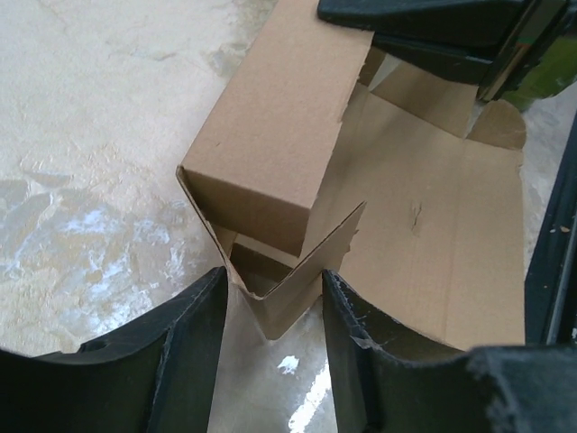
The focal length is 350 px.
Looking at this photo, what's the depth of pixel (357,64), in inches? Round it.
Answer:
6 in
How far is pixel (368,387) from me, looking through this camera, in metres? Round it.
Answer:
0.07 m
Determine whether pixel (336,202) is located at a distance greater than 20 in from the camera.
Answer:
no
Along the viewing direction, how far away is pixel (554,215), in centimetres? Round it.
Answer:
30 cm
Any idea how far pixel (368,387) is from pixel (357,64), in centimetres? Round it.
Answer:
13 cm
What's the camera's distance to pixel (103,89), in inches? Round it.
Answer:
9 in
